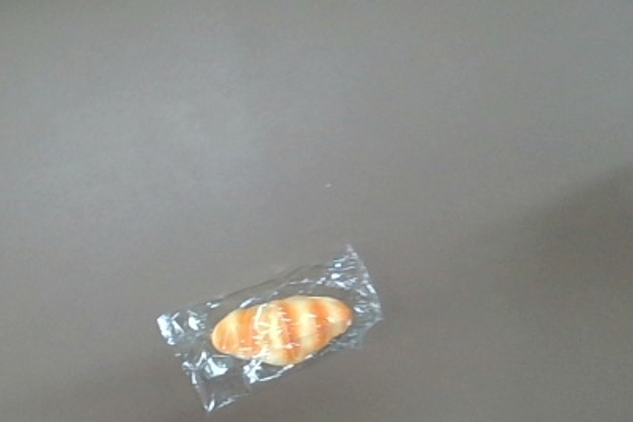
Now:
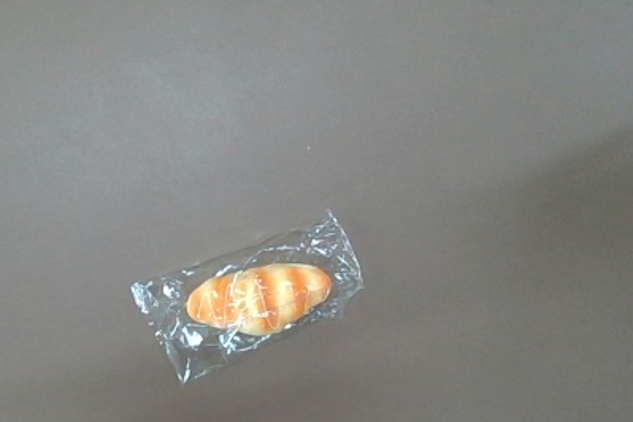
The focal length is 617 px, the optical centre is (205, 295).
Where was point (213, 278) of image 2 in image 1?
[237, 310]
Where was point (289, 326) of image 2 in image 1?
[311, 356]
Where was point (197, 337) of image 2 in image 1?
[222, 367]
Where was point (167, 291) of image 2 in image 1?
[192, 322]
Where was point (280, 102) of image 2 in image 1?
[301, 142]
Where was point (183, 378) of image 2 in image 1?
[208, 407]
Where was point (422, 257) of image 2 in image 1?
[438, 289]
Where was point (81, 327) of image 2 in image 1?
[110, 357]
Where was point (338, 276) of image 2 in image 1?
[358, 309]
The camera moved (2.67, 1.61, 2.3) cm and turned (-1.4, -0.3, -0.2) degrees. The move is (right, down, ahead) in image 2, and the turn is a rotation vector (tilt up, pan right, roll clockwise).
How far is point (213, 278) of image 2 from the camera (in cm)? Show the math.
Same point in image 1: (237, 310)
Lens distortion: small
Corrected for the turn = (237, 310) rotated by (1.4, 0.3, 0.2) degrees = (240, 295)
Parallax in x = 240 - 213 = 27 px
Pixels from centre = 240 - 205 = 35 px
Depth = (focal length * move right - pixels from centre * move ahead) / parallax = (617 * 2.67 - 35 * 2.3) / 27 = (1647.39 - 80.5) / 27 = 1566.89 / 27 = 58.0 cm
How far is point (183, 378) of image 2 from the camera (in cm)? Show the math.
Same point in image 1: (208, 407)
Lens distortion: small
Corrected for the turn = (208, 407) rotated by (1.4, 0.3, 0.2) degrees = (211, 392)
Parallax in x = 211 - 183 = 28 px
Pixels from centre = 211 - 205 = 6 px
Depth = (focal length * move right - pixels from centre * move ahead) / parallax = (617 * 2.67 - 6 * 2.3) / 28 = (1647.39 - 13.8) / 28 = 1633.59 / 28 = 58.3 cm
